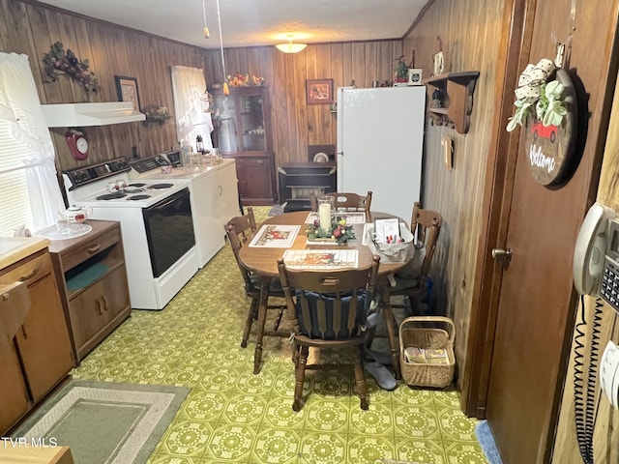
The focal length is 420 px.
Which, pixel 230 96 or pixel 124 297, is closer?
pixel 124 297

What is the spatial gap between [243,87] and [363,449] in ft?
16.7

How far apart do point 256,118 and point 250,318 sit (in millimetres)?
4033

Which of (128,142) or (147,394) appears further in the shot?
(128,142)

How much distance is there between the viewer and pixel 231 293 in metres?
3.61

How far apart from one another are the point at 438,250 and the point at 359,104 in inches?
59.0

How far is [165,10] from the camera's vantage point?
336 cm

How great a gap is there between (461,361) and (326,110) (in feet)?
15.1

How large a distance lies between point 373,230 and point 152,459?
1678 mm

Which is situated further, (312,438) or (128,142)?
(128,142)

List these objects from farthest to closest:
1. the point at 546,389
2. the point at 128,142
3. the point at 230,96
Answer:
the point at 230,96 → the point at 128,142 → the point at 546,389

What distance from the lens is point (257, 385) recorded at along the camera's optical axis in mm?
2414

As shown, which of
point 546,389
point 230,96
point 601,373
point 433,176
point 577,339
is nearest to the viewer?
point 601,373

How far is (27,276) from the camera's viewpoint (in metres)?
2.23

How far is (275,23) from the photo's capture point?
13.8 feet

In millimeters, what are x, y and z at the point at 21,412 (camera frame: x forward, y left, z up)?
(2152, 1486, -931)

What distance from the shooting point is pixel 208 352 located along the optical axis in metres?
2.75

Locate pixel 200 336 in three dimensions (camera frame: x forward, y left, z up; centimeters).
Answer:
(295, 77, -74)

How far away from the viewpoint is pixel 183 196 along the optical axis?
12.2ft

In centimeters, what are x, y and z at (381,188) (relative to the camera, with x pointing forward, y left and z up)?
(391, -68, 41)

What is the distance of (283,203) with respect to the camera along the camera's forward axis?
5.84 meters

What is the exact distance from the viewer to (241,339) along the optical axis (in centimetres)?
289

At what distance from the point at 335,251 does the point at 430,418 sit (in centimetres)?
100
